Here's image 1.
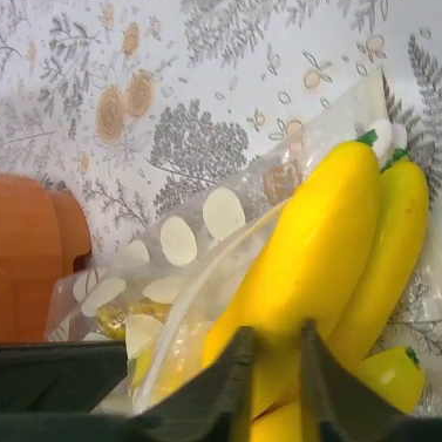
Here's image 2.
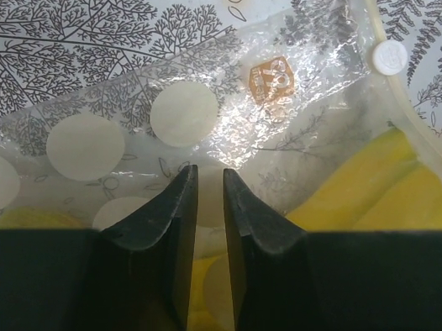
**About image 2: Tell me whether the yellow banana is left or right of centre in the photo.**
right

